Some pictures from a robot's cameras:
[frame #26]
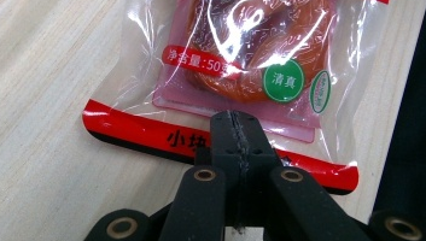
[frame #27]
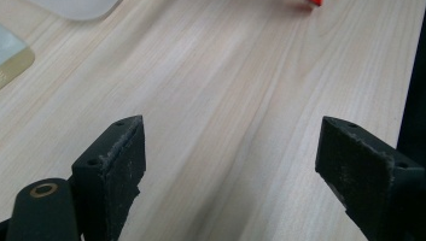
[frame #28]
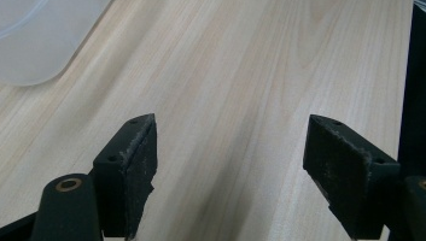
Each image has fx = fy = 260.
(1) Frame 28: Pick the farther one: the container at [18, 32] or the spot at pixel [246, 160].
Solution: the spot at pixel [246, 160]
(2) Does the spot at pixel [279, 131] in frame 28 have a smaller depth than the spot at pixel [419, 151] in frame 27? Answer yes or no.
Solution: yes
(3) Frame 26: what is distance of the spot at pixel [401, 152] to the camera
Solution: 19.3 cm
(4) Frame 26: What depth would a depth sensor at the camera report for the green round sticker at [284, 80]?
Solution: 10.2 cm
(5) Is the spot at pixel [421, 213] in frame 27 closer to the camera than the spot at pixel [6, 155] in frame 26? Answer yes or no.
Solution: yes
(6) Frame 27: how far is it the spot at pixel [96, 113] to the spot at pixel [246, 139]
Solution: 8.4 cm
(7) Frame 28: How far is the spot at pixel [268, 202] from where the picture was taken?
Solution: 13.7 cm
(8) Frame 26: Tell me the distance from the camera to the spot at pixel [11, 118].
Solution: 10.3 cm
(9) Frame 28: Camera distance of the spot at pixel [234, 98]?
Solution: 15.6 cm
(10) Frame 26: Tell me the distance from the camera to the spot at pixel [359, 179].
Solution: 12.2 cm
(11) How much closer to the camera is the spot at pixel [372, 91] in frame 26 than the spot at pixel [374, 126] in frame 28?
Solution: 2.7 cm
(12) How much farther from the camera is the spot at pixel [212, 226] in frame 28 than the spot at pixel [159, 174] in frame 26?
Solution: 2.2 cm
